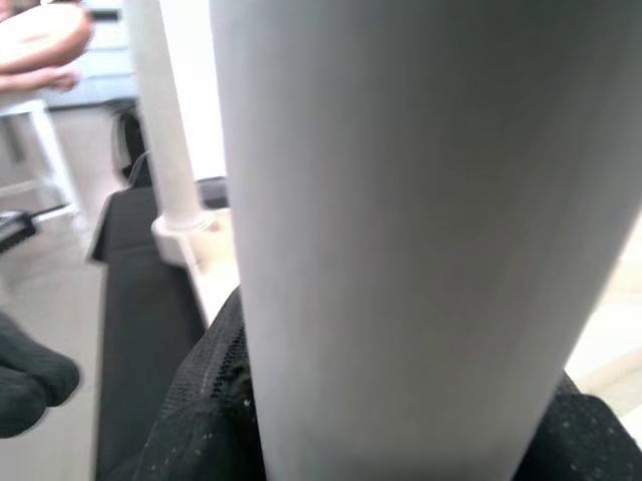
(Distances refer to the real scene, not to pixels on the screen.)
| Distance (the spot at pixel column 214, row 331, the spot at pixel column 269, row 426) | 1.9 cm |
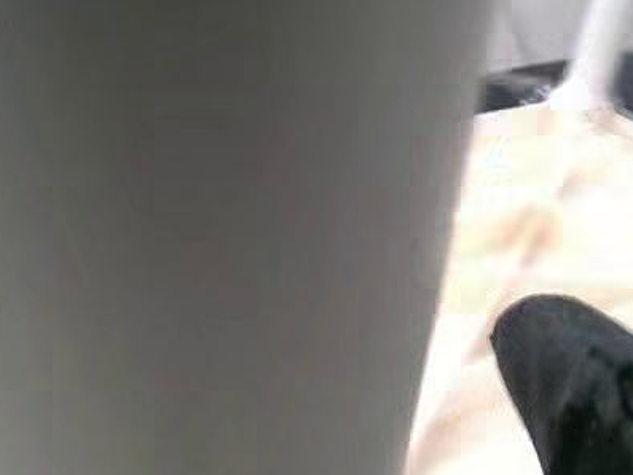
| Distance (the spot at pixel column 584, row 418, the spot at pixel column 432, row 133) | 4.3 cm |
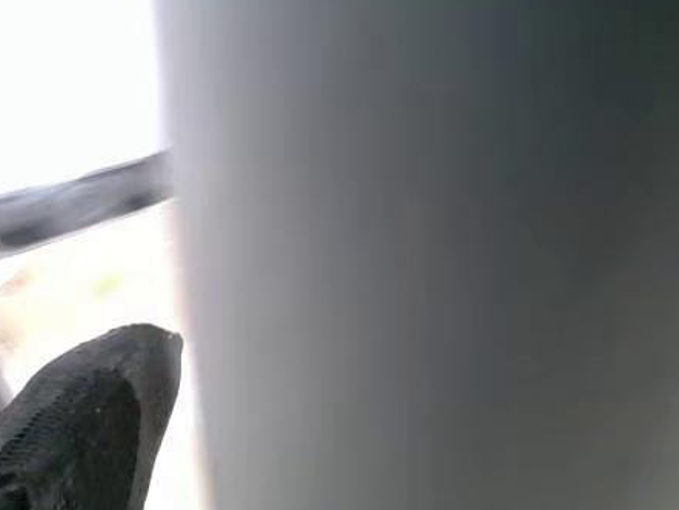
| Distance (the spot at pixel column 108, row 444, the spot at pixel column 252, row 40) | 4.8 cm |
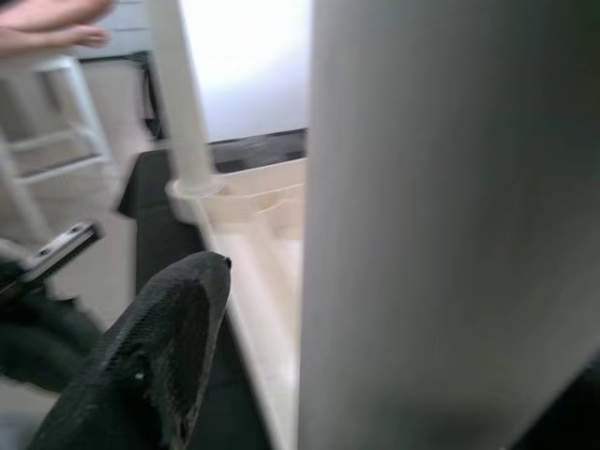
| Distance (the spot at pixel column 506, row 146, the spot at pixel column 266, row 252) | 28.6 cm |
